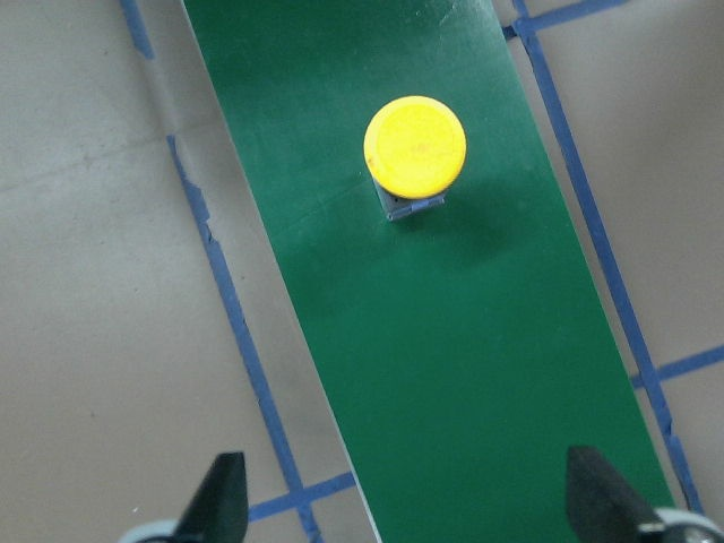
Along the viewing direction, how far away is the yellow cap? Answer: It's 21.8 cm away.
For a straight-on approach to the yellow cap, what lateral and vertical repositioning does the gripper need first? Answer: Jog 0.9 cm right and 10.7 cm up.
